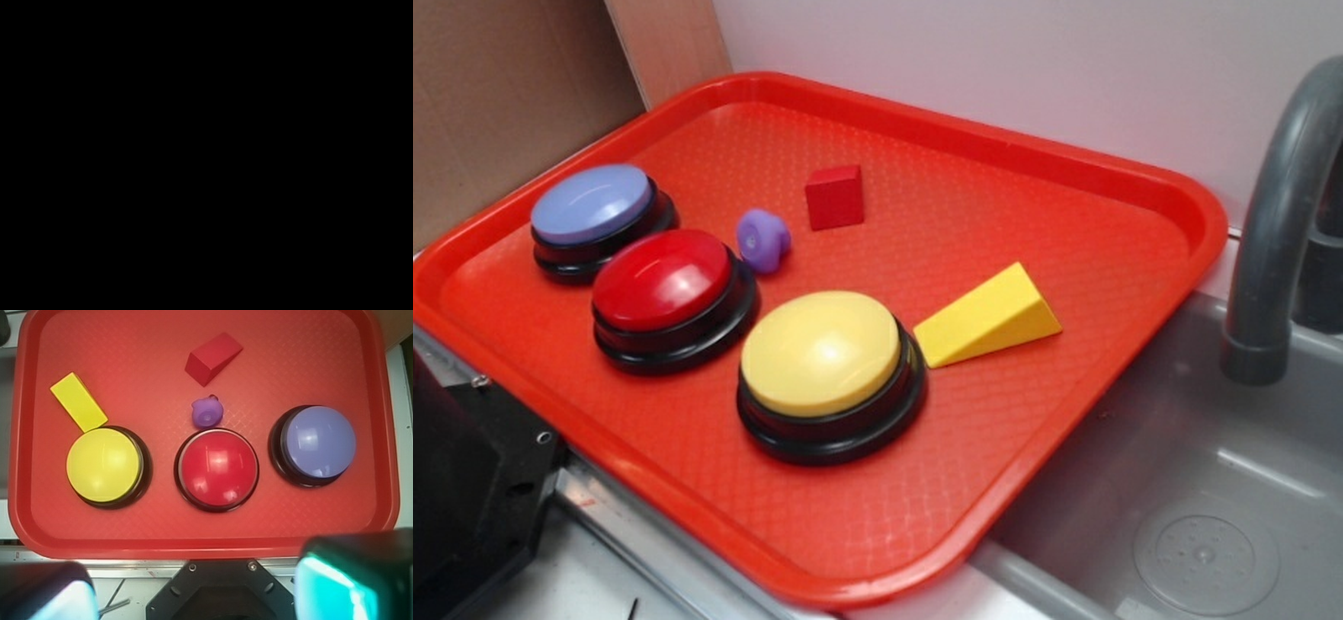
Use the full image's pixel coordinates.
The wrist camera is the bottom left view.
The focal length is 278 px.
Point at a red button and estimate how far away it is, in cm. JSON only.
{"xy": [216, 470], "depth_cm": 26.1}
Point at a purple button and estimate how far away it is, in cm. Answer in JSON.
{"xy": [315, 444], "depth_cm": 26.4}
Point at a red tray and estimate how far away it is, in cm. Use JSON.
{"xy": [36, 518], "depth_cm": 28.7}
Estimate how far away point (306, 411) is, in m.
0.267
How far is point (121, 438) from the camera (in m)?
0.260
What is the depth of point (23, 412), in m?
0.288
